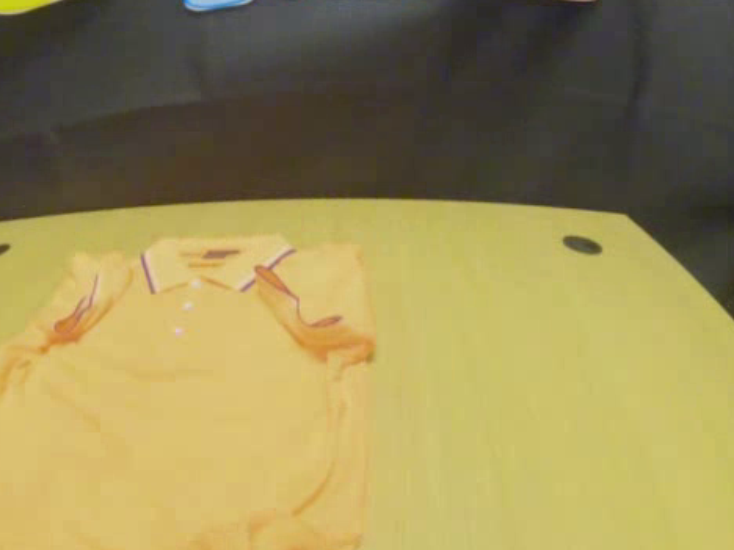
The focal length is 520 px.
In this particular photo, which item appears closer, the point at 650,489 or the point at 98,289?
the point at 650,489

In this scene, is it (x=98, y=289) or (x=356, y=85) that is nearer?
(x=98, y=289)

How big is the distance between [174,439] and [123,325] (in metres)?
0.18

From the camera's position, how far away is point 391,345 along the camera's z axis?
419 mm

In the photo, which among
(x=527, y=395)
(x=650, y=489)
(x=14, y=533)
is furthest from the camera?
(x=527, y=395)

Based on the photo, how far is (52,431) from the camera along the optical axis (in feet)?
0.97

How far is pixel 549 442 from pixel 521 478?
0.143 ft

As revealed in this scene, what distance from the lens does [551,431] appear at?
0.33 metres

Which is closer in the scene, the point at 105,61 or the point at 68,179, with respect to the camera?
the point at 105,61

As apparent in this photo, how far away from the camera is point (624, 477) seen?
11.37 inches

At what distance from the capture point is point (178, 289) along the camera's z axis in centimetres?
49.1

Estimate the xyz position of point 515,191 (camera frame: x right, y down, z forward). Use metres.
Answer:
(0.234, -0.151, 0.755)

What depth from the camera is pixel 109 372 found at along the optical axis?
364 millimetres

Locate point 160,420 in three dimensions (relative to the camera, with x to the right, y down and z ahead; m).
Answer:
(-0.145, 0.116, 0.319)

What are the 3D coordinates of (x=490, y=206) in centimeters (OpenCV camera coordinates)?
(19.0, -12.3, 75.0)

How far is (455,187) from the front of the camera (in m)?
0.75

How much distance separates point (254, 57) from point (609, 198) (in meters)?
0.59

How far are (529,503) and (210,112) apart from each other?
684mm

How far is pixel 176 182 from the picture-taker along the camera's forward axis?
2.409 ft

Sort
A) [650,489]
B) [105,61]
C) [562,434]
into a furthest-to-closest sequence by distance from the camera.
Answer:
[105,61]
[562,434]
[650,489]

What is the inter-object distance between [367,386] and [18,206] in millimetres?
760

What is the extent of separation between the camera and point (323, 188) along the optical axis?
0.75 meters

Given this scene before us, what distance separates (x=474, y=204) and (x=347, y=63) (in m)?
0.30
